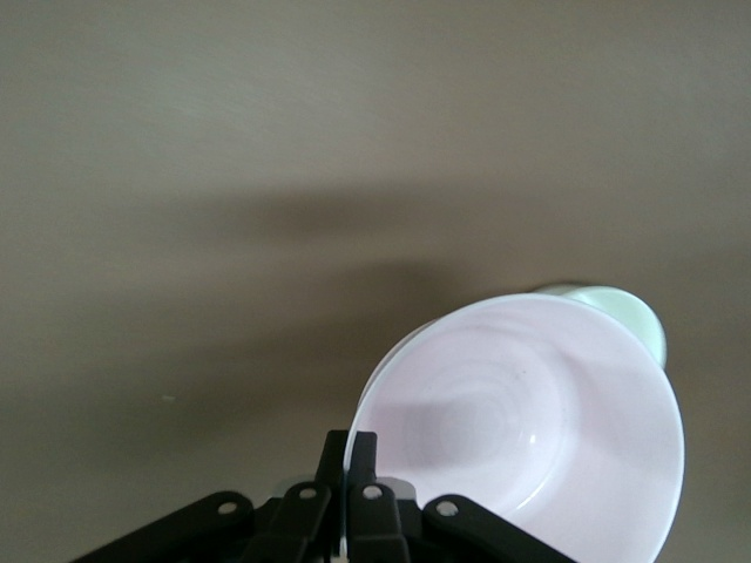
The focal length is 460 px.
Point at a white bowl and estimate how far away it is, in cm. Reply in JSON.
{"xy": [525, 405], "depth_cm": 19.1}
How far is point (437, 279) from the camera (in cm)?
31.8
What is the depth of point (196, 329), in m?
0.297
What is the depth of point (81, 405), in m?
0.298
